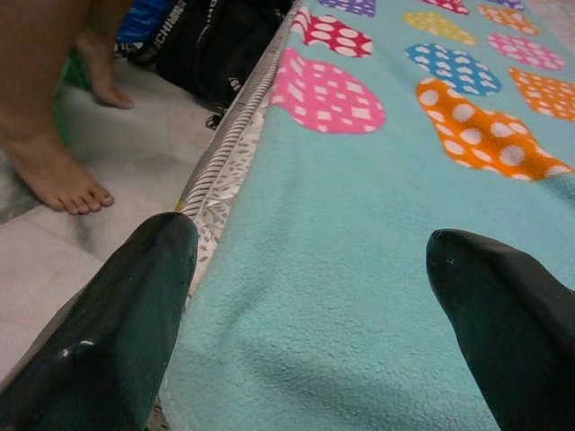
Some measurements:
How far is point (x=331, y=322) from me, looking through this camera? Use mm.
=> Point (x=331, y=322) sits about 179mm away.
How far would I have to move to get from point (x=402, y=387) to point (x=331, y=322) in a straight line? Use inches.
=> Best guess: 1.7in.
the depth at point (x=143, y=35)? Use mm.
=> It's roughly 1016mm from the lens.
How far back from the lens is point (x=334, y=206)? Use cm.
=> Point (x=334, y=206) sits about 23.8cm away.
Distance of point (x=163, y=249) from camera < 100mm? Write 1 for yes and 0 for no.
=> 1
